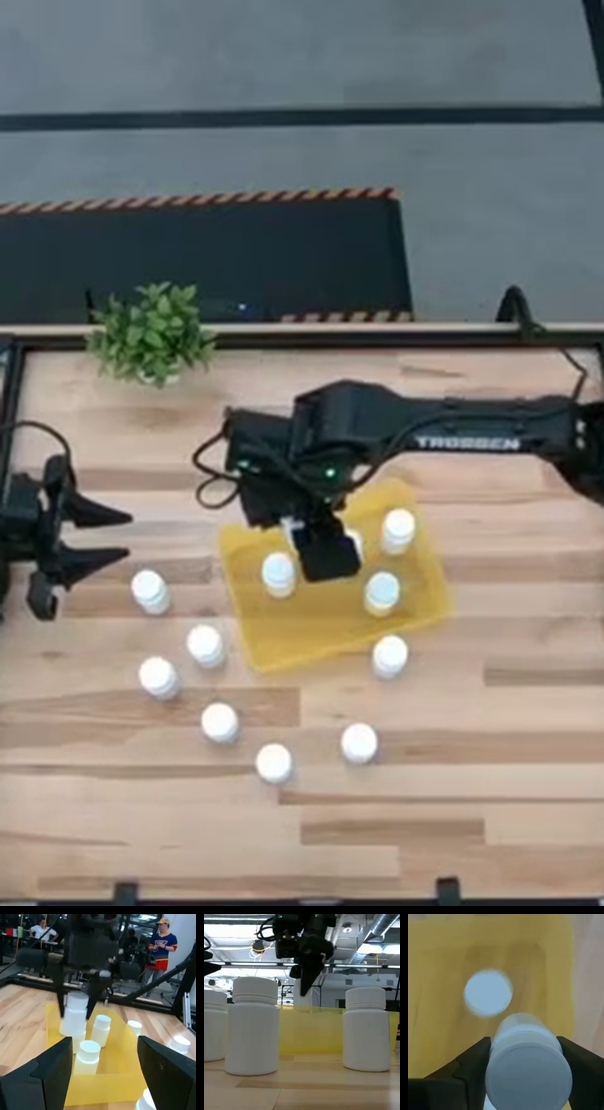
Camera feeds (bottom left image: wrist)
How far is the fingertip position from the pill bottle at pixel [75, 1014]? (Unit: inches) 7
